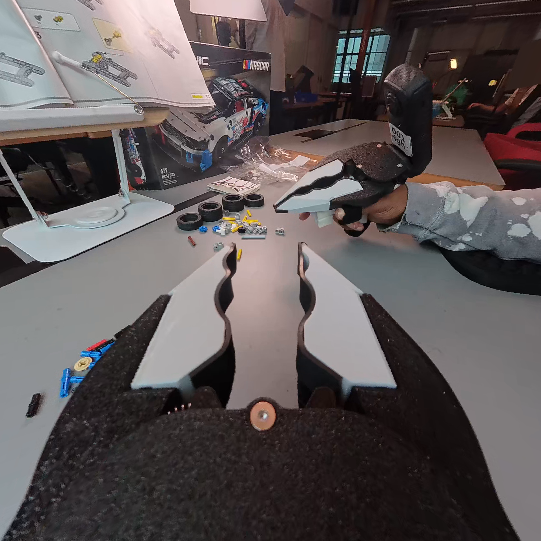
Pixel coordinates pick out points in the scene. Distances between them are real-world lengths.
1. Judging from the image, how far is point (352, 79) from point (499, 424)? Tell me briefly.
About 361 centimetres, straight-line.
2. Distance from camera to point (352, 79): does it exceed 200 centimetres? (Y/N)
Y
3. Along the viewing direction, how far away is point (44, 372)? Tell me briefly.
20 centimetres, roughly.
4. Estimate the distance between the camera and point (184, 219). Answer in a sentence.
It's roughly 41 centimetres from the lens.
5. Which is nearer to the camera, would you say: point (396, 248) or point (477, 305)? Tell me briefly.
Closer: point (477, 305)
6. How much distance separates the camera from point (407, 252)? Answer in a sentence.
I'd say 36 centimetres.
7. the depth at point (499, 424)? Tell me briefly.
Approximately 17 centimetres.
